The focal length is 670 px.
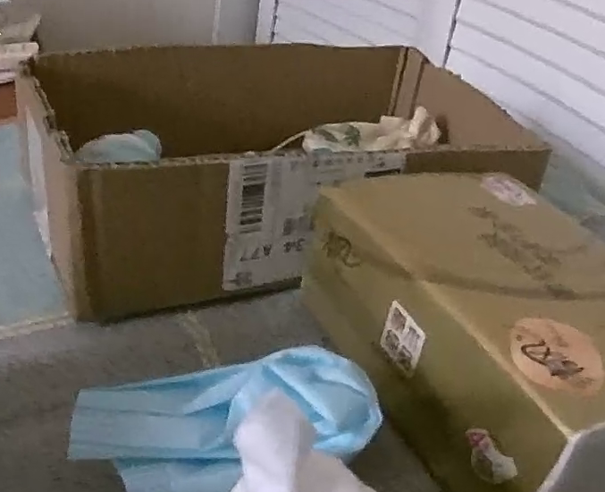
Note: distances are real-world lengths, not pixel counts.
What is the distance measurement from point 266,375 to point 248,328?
0.08m

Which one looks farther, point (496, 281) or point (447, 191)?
point (447, 191)

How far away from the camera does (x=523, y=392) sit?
0.16m

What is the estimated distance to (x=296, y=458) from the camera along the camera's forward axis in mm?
127

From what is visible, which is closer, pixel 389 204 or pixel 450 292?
pixel 450 292

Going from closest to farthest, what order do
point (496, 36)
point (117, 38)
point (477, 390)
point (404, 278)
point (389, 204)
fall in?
point (477, 390) < point (404, 278) < point (389, 204) < point (496, 36) < point (117, 38)

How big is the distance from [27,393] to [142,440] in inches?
2.85

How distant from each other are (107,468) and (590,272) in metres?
0.17

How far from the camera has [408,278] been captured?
0.20 meters

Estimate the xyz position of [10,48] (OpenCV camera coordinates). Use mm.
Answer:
(-302, -221, 643)

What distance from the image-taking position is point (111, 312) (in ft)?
0.81

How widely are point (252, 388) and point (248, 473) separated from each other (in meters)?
0.05

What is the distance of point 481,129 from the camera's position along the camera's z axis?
34.6cm

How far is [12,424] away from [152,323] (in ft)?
0.23

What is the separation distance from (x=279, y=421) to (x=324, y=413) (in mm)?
44

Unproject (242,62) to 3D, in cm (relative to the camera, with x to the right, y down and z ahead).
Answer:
(-3.1, -10.1, 35.4)

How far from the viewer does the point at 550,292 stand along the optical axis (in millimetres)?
199

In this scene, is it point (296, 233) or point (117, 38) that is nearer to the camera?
point (296, 233)

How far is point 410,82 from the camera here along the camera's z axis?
1.289 ft

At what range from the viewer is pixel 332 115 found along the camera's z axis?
392 mm

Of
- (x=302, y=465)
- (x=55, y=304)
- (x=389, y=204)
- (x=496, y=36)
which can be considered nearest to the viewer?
(x=302, y=465)

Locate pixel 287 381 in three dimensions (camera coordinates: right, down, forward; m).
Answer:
(-0.004, 0.036, 0.175)

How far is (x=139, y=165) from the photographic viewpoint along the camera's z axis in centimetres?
21.7
